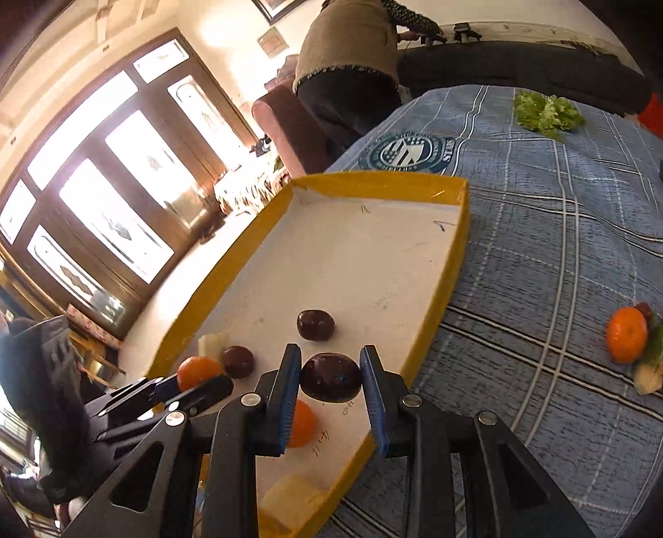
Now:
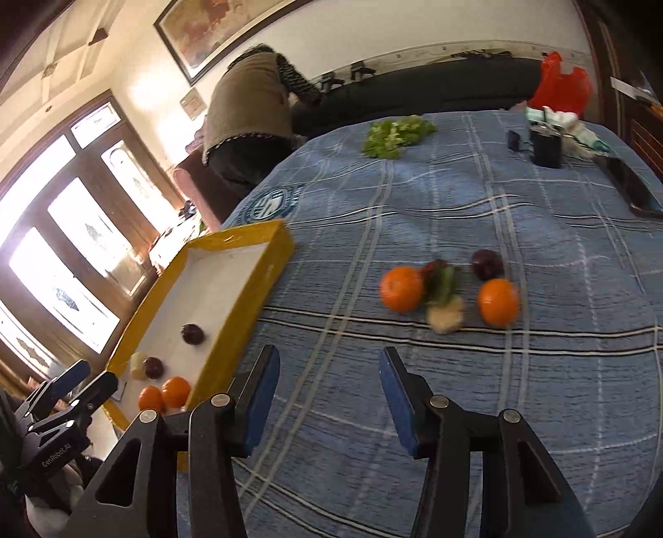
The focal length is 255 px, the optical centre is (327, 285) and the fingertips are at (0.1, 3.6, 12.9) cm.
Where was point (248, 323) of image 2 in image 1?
[435, 331]
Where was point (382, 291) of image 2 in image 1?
[614, 332]
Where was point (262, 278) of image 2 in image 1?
[456, 262]
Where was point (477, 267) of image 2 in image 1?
out of view
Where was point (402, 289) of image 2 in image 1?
[636, 337]
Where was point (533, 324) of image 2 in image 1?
out of view
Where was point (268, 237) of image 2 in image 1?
[447, 198]
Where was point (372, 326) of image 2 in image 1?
[587, 370]
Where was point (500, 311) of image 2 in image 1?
out of view
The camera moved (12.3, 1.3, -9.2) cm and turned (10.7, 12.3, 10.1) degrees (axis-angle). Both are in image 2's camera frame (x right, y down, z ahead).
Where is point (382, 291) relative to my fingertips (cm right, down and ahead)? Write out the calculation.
Same point in image 1: (614, 332)
Lens distortion: too large to triangulate
Estimated depth ≈ 19.7 cm
Right of the camera = (x - centre x) × depth / focal length = (382 - 327) × 19.7 / 255 = 4.2 cm
Down from the camera = (y - centre y) × depth / focal length = (291 - 285) × 19.7 / 255 = 0.5 cm
Offset = (right, down, depth) - fingertips = (4.2, 0.5, 19.7) - (0.1, 3.6, 12.9) = (4.1, -3.1, 6.8) cm
Between the fingers? no
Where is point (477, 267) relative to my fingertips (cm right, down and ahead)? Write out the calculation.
Same point in image 1: out of view, so can't triangulate
Estimated depth ≈ 18.4 cm
Right of the camera ≈ 12.3 cm
Down from the camera ≈ -1.5 cm
Offset = (right, down, depth) - fingertips = (12.3, -1.5, 18.4) - (0.1, 3.6, 12.9) = (12.2, -5.1, 5.5) cm
Between the fingers? no
